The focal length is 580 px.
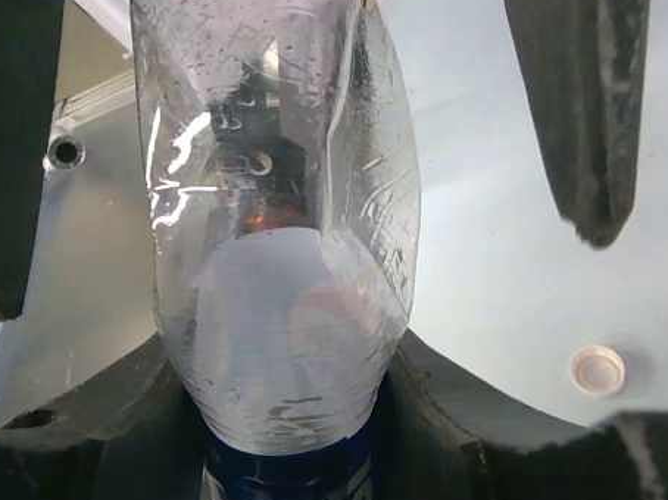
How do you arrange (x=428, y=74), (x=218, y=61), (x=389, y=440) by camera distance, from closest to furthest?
(x=218, y=61)
(x=389, y=440)
(x=428, y=74)

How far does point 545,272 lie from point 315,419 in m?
0.37

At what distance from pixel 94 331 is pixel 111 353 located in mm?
46

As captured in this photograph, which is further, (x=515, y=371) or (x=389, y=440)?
(x=515, y=371)

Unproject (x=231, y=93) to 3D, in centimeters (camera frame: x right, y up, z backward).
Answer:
(-1.4, 2.1, -7.7)

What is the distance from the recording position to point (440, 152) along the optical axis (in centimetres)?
52.8

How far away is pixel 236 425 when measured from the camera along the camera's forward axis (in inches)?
3.71

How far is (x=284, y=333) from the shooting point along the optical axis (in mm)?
85

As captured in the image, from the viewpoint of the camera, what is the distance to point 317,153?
0.08 m

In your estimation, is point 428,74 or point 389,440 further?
point 428,74

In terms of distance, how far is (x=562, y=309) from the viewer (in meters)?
0.41

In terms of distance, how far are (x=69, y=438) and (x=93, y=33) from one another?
87.4 centimetres

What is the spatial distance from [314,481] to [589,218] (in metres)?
0.06

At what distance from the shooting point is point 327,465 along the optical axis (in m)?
0.10

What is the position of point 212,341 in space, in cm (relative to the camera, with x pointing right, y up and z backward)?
(-1.8, -1.4, -8.6)

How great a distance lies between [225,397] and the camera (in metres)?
0.09

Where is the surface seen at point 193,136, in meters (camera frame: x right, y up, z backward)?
(-0.020, 0.016, -0.079)

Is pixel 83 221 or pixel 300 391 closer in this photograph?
pixel 300 391

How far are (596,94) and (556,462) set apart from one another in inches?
1.89

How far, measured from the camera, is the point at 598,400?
369 mm

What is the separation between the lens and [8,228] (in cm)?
9.3

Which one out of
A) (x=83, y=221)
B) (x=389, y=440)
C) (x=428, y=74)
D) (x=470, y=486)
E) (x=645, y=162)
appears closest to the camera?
(x=470, y=486)

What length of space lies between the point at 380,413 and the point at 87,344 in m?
0.57
